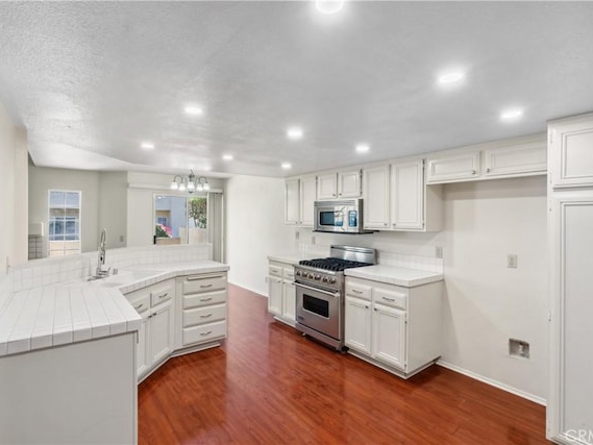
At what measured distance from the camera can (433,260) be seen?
355 centimetres

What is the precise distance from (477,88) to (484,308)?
2.28 meters

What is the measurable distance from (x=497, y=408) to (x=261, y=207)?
4839mm

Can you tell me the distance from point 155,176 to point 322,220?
4269 millimetres

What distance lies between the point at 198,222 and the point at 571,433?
712 cm

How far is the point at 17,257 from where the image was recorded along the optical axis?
101 inches

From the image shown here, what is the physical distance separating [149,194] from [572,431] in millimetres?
7110

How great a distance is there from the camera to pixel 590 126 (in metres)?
2.11

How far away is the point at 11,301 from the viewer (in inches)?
77.6

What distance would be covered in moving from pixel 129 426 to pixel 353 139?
2.50 metres

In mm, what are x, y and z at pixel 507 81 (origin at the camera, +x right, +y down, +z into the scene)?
(1058, -709, 1642)

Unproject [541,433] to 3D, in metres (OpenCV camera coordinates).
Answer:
(1.79, 1.55, 2.40)

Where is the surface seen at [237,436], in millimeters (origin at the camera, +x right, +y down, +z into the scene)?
(-428, 1525, 2275)

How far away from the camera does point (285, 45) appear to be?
1.29 metres

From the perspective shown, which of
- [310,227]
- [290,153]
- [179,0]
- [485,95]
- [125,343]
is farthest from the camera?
[310,227]

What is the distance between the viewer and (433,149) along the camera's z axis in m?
3.19

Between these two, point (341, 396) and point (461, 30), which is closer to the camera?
point (461, 30)

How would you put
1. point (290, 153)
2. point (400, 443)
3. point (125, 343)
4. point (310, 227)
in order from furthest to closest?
point (310, 227), point (290, 153), point (400, 443), point (125, 343)

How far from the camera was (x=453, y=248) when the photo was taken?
11.1ft

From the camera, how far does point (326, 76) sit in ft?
5.21

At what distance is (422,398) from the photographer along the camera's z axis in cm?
280

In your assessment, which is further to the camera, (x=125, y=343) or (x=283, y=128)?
(x=283, y=128)
